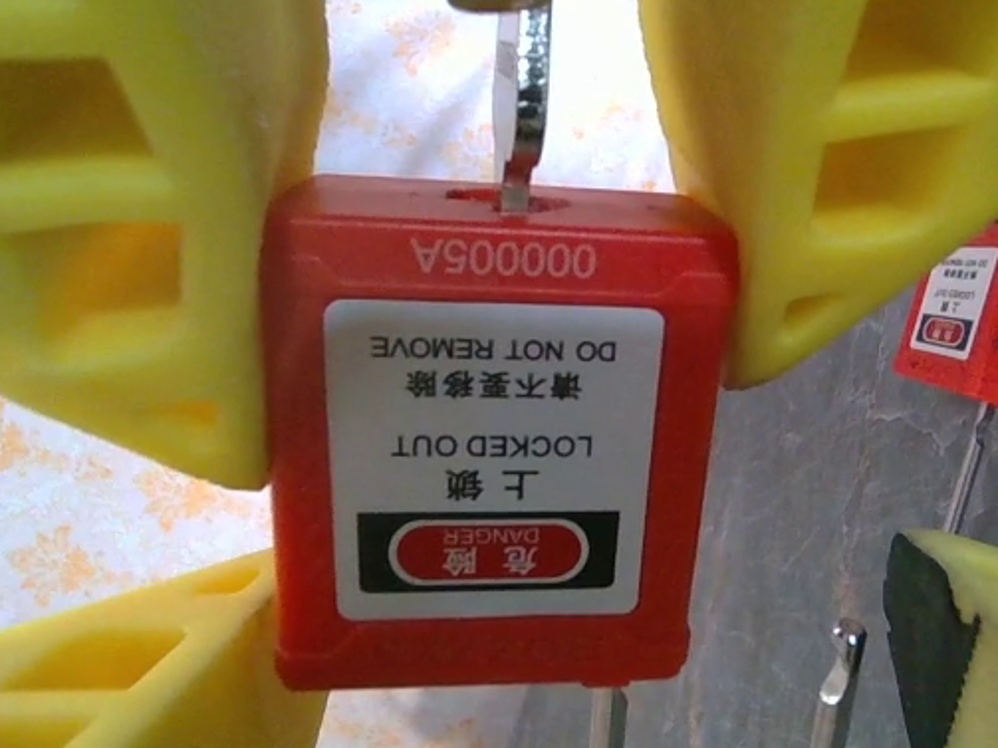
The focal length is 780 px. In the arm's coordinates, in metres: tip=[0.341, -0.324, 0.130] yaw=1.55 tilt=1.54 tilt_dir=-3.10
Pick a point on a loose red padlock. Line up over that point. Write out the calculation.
Loose red padlock: at (989, 314)
Going straight down, the gripper lands: right of the picture
Offset right in the picture: about 0.012 m (measured in the arm's xy plane; from this camera angle, the point appears left of the landing spot)
Offset up in the picture: about 0.101 m
Picture right, in the arm's axes = (cos(yaw), sin(yaw)) = (cos(1.55), sin(1.55)) = (0.021, 1.000)
Picture up, in the arm's axes = (-sin(yaw), cos(yaw)) = (-1.000, 0.021)
Move = offset right * picture right + offset up * picture up = 0.012 * (0.021, 1.000) + 0.101 * (-1.000, 0.021) = (-0.101, 0.014) m
Goal = tip + move = (0.341, -0.324) + (-0.101, 0.014) = (0.240, -0.310) m
Length of the move = sqrt((-0.101)^2 + 0.014^2) = 0.102 m
Lined up already (within 0.02 m)? 0.102 >= 0.02, so no
